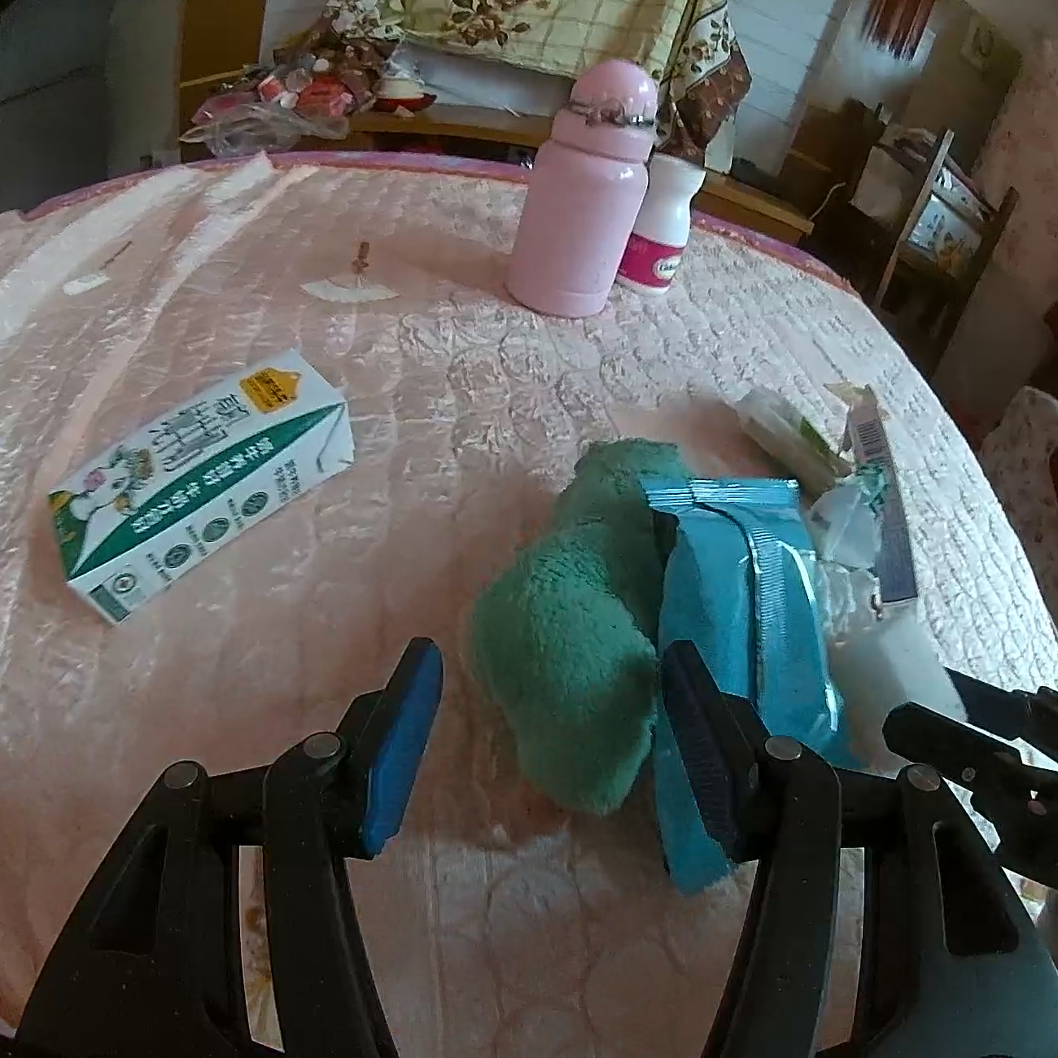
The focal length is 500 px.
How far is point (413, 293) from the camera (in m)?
0.282
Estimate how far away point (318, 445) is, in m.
0.166
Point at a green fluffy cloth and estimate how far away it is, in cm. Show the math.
Pixel: (572, 627)
Edge pixels: (476, 602), (656, 633)
Size in pixels = √((656 - 476)² + (633 - 602)²) = 183 px
Actual size ≈ 4.7 cm
Distance from the camera = focal length · actual size / size in pixels = 500 · 4.7 / 183 = 12.8 cm
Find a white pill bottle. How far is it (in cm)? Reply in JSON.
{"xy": [667, 227], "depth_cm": 30.6}
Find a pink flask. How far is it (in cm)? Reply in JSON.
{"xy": [589, 196], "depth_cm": 23.2}
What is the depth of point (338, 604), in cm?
15.9
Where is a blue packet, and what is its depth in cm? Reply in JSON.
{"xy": [745, 603], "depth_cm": 12.8}
